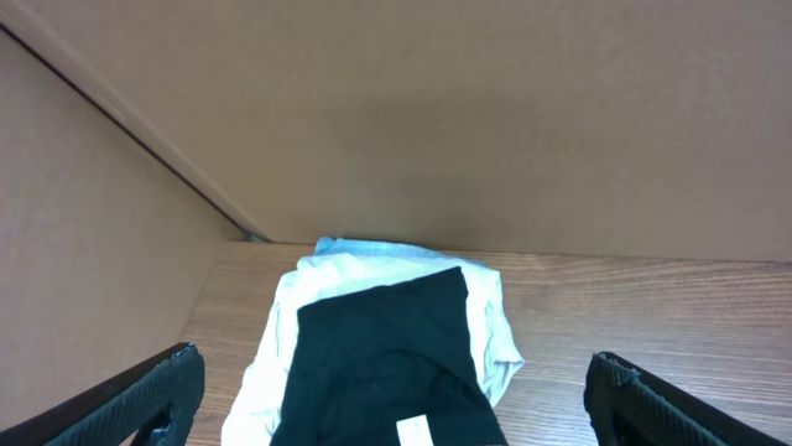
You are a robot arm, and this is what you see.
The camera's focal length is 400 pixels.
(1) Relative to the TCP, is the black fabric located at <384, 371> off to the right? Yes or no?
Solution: no
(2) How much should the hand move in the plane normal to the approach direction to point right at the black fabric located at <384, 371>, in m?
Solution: 0.012 meters to the left, 0.216 meters down
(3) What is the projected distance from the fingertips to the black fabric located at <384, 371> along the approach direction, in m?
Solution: ~0.206 meters
